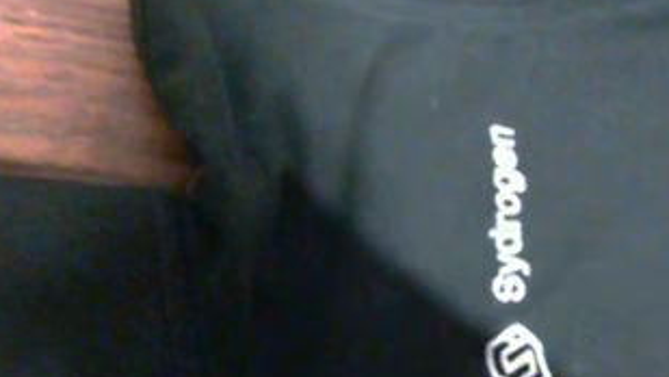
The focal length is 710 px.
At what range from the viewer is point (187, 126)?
0.208 meters

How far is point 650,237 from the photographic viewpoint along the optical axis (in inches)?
9.83

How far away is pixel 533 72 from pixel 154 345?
166 mm

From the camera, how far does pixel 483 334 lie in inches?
8.43

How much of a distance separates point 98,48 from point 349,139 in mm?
77

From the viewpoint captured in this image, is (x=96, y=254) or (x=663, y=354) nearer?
(x=96, y=254)

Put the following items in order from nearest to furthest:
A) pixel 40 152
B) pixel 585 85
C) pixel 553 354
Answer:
pixel 40 152 < pixel 553 354 < pixel 585 85

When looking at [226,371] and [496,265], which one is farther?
[496,265]

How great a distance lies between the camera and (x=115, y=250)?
177 millimetres

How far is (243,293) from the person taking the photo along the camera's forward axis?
19.1 centimetres

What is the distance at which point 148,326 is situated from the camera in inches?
6.76

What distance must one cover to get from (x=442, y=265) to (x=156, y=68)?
0.103 meters

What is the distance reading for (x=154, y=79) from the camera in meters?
0.210

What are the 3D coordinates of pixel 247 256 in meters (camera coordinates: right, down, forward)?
(-0.023, 0.019, 0.195)

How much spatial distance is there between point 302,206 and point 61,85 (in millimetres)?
75

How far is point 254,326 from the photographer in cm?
19.0

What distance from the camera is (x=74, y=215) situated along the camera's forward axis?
0.177 meters

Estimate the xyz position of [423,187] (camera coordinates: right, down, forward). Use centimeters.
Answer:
(2.9, 0.0, 22.6)

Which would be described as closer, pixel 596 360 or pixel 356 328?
pixel 356 328

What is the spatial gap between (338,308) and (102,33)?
0.346 ft

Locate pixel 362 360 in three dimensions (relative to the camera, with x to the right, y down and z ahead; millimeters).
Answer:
(8, 49, 198)

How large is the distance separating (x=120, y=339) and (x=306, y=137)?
0.083 metres

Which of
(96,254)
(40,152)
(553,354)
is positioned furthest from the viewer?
(553,354)
